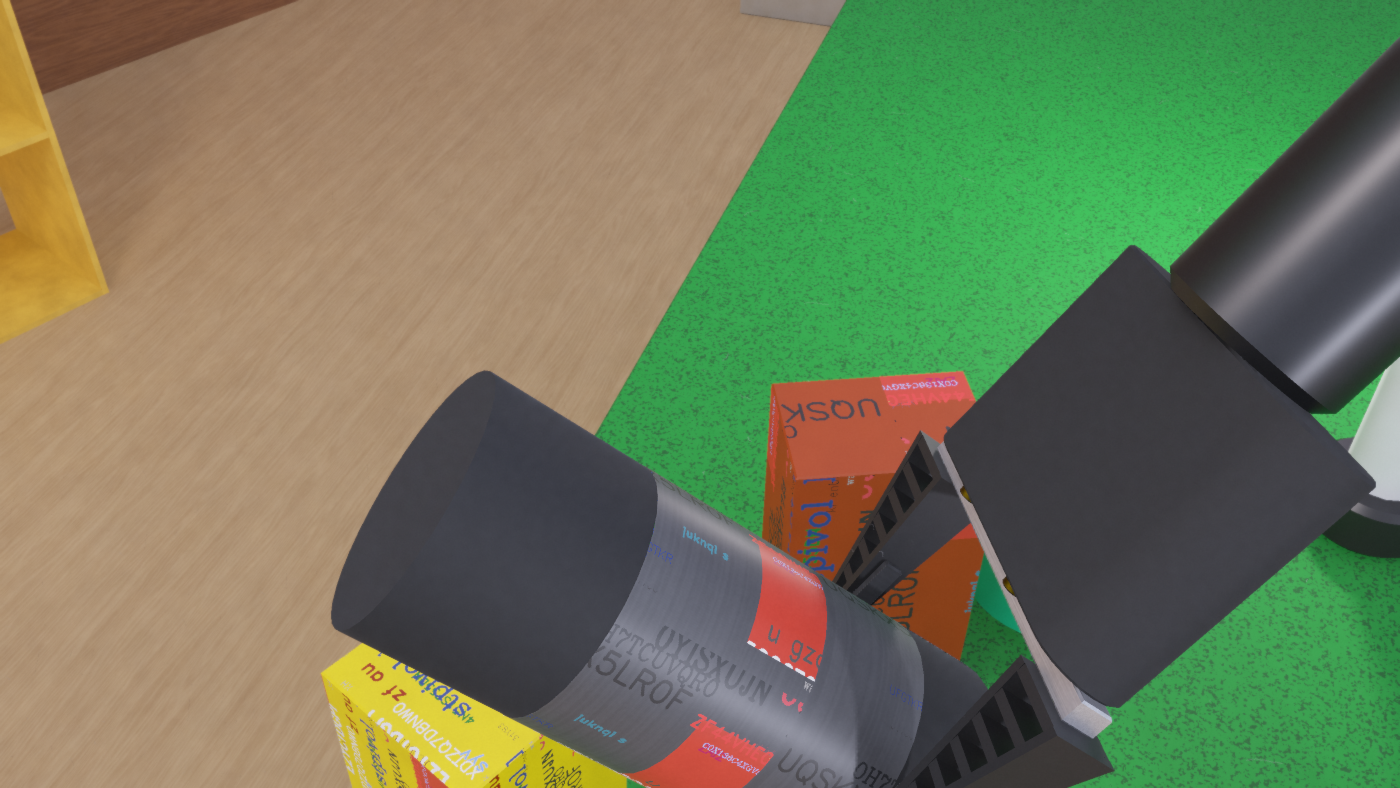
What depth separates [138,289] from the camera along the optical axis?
7.112ft

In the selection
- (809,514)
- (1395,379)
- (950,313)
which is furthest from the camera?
(950,313)

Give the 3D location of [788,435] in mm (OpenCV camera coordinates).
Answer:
(39, 18, 579)

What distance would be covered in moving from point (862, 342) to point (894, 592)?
1.050ft

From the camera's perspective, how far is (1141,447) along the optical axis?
0.830 ft

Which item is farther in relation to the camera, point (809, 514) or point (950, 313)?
point (950, 313)

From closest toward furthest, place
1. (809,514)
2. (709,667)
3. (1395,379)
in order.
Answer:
(709,667)
(809,514)
(1395,379)

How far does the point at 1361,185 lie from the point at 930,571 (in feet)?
1.287

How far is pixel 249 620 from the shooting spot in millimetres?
1629

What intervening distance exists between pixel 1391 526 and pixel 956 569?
29.8 cm

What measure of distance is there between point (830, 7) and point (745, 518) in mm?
2400

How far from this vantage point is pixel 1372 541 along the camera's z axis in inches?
29.30

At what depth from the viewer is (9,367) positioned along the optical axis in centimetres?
200.6

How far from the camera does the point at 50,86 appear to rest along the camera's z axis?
2.694 meters

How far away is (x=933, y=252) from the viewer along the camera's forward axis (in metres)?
0.993

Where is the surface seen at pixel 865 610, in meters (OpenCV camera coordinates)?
(0.037, 0.049, 0.293)

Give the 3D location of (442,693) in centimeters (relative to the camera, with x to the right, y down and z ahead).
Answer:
(-8.4, 9.8, 42.6)

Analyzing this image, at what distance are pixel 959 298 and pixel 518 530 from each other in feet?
2.444

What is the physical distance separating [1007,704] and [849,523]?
32.7 centimetres

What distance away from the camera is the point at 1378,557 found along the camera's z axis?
75.4cm

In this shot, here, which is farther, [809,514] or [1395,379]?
[1395,379]

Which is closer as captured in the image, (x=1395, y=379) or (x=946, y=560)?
(x=946, y=560)

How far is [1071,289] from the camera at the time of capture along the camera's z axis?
3.143 feet
